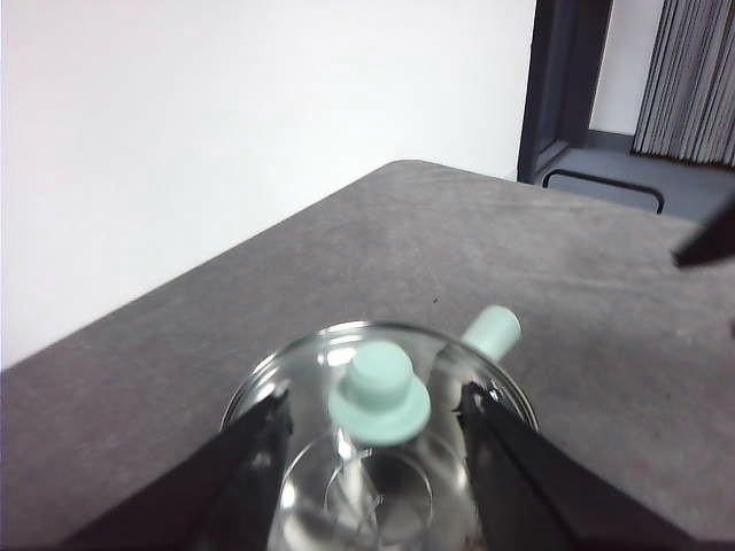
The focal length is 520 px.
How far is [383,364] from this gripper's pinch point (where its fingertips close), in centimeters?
11.9

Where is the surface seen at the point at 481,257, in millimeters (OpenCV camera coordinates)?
(136, -24, 675)

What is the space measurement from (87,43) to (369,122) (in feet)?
1.513

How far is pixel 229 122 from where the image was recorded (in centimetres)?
63.5

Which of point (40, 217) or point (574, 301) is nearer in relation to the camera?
point (40, 217)

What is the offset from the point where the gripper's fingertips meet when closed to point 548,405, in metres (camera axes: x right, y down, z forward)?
(0.152, 0.086, 0.344)

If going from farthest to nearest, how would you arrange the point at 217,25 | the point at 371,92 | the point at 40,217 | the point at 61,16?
the point at 371,92 > the point at 217,25 > the point at 40,217 > the point at 61,16

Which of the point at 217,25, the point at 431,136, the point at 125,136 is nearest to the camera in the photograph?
the point at 125,136

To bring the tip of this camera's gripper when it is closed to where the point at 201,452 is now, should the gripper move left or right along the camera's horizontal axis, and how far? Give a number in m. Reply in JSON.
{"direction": "left", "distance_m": 0.031}

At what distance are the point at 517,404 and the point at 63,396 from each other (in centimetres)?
41.2

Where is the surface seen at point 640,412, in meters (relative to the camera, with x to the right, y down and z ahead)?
(0.231, 0.120, 0.460)

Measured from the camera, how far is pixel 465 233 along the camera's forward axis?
2.388 ft

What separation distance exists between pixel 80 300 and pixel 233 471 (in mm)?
549

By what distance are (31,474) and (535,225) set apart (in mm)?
643

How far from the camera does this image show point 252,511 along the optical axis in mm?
95

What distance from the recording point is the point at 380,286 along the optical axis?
0.623 m

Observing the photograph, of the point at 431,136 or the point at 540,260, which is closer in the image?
the point at 540,260

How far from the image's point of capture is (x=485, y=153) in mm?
1297

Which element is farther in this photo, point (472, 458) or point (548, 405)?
point (548, 405)

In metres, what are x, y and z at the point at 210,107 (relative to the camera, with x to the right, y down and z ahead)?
(-0.192, -0.196, 0.607)

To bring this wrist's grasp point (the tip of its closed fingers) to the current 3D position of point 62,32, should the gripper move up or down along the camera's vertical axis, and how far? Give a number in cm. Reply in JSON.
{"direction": "up", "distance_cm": 24.5}

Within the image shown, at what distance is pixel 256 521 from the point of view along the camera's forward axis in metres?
0.097

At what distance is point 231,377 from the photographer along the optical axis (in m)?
0.497

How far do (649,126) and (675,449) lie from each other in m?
3.041

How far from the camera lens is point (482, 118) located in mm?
1222

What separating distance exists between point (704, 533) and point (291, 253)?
20.27 inches

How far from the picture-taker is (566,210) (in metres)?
0.784
